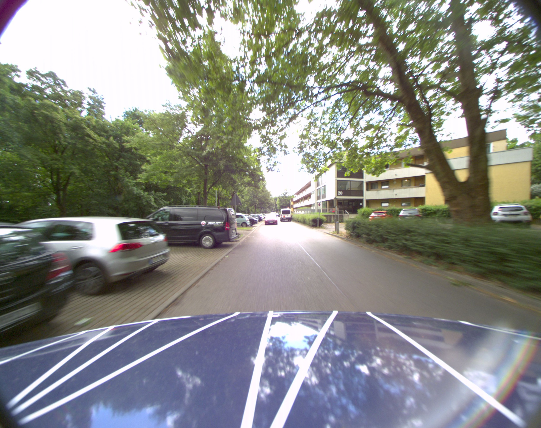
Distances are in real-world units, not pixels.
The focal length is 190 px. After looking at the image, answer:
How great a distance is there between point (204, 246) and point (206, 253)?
326mm

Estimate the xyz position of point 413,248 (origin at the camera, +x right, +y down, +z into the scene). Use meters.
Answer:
(4.06, 0.92, 5.41)

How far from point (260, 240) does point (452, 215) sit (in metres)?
8.93

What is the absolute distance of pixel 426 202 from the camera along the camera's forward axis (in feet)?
74.6

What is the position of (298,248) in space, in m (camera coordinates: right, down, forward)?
(1.29, 1.53, 9.14)

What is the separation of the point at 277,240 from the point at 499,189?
23591 mm

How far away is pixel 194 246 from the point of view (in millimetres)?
8482

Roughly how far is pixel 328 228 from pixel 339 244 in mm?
9119

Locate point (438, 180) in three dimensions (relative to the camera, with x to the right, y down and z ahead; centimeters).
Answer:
(546, -117, 620)

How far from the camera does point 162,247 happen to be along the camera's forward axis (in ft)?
15.7

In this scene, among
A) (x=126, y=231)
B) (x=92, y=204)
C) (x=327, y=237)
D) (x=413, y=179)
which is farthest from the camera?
(x=413, y=179)

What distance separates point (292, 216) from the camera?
36001 mm

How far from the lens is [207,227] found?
27.1 feet

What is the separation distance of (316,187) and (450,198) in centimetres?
3441

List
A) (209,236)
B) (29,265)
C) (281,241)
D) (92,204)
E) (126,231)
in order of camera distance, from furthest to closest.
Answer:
(92,204) > (281,241) > (209,236) > (126,231) > (29,265)

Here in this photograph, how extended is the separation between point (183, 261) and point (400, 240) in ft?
23.8

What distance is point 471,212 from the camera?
220 inches

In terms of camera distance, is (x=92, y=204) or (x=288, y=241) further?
(x=92, y=204)

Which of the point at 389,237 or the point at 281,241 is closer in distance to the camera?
the point at 389,237

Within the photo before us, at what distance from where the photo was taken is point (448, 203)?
6022 mm

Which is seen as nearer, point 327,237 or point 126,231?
point 126,231

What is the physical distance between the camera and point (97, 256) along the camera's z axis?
348 cm

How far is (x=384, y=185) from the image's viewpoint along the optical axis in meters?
28.8
